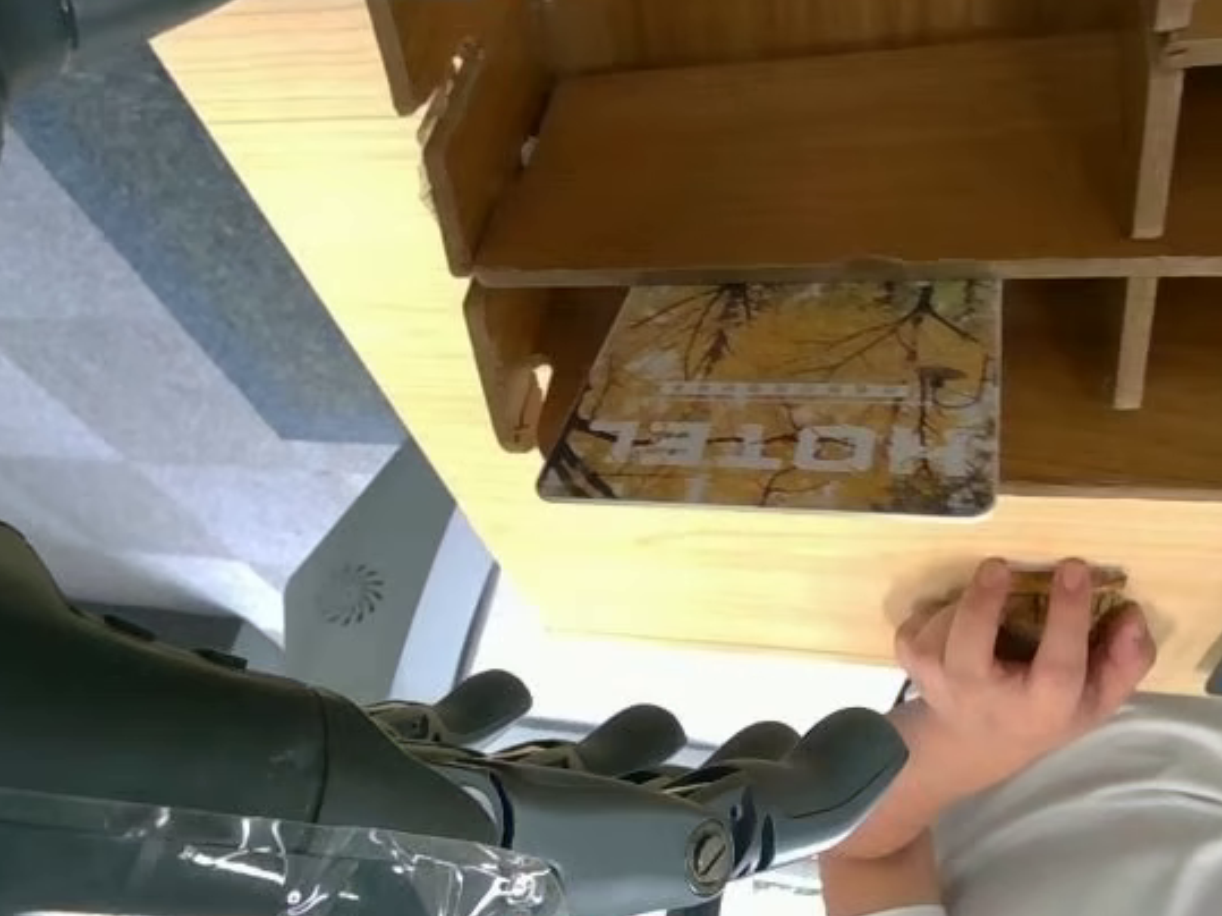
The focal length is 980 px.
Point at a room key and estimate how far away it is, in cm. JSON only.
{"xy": [783, 395], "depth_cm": 12.9}
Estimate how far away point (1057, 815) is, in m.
0.740
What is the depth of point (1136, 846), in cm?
70.9
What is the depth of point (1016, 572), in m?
0.475
